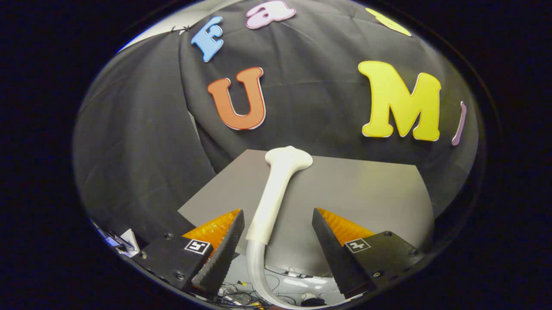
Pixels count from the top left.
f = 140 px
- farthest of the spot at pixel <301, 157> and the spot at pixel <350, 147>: The spot at pixel <350, 147>
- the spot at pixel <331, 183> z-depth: 24.9 centimetres
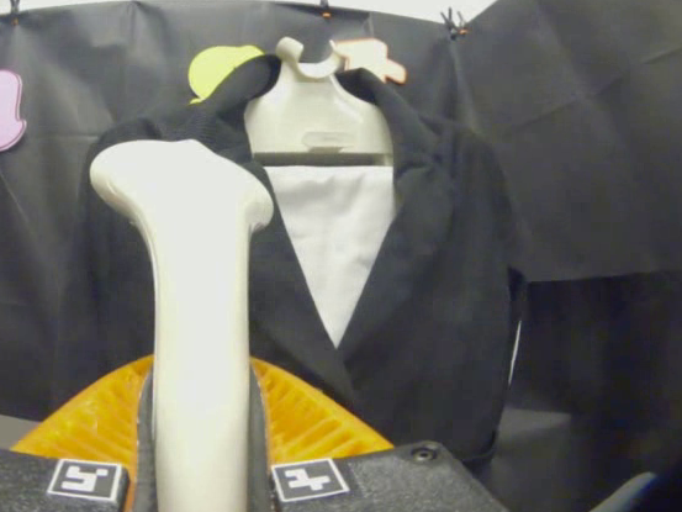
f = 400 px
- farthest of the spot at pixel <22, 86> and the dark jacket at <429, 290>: The spot at pixel <22, 86>
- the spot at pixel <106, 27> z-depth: 63.6 centimetres
